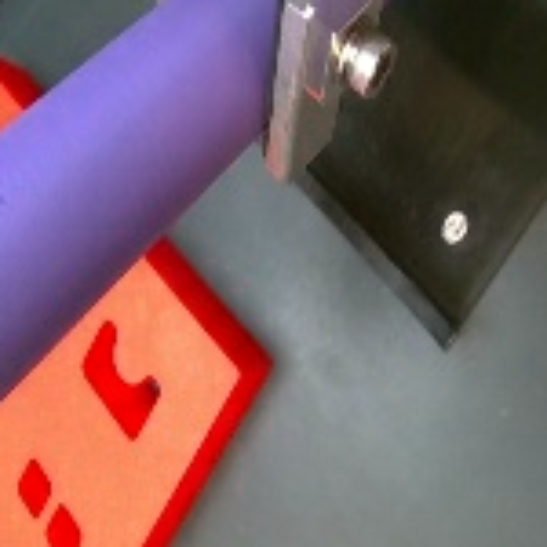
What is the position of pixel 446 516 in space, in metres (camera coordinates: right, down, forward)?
(0.079, 0.083, 0.281)

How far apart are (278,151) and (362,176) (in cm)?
15.1

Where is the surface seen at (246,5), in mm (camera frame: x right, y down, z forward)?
(-7, -49, 136)

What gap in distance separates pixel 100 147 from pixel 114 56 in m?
0.020

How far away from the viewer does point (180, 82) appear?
126 mm

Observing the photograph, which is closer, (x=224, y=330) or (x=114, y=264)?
(x=114, y=264)

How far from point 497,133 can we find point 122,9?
223mm

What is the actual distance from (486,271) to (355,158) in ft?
0.235

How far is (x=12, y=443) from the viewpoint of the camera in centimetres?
29.9

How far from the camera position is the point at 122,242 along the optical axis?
4.76 inches

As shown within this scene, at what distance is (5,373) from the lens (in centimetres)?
10.9

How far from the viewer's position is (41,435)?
0.962 feet

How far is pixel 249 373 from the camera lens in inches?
10.80

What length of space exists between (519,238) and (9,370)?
0.232 meters

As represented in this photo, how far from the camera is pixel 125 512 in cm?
27.7

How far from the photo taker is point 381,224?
285 mm

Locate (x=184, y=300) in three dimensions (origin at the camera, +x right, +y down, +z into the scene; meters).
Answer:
(-0.044, 0.010, 0.276)

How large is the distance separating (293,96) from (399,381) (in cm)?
18.3

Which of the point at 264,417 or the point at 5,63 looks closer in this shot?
the point at 264,417

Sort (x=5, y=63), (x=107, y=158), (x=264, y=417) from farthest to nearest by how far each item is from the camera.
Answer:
1. (x=5, y=63)
2. (x=264, y=417)
3. (x=107, y=158)

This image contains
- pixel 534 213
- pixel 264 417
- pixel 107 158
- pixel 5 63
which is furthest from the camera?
pixel 5 63

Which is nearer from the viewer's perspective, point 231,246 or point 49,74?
point 231,246

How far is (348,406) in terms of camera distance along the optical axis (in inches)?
11.65
